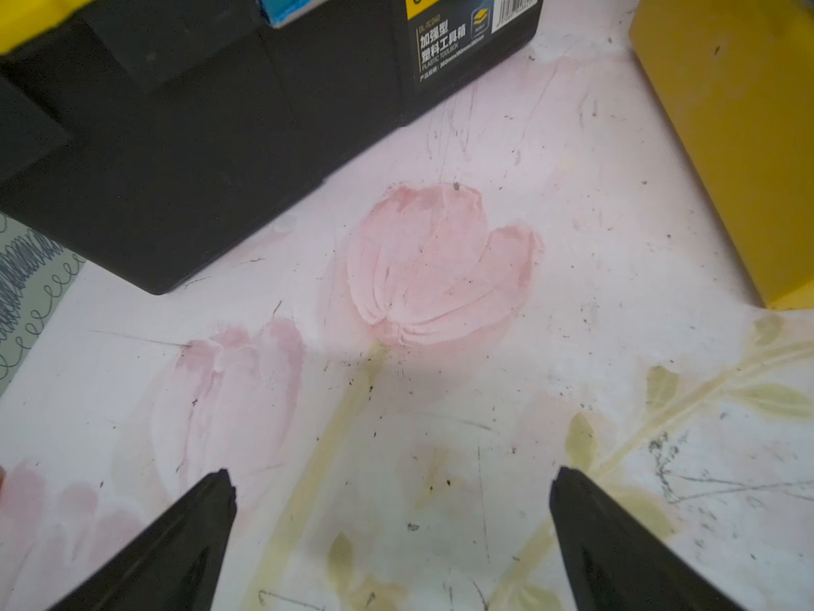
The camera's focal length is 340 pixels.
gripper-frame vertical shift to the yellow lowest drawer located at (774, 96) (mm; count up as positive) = 94
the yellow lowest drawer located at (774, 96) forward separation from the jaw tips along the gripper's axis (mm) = 104
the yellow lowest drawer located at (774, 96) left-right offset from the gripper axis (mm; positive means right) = 163
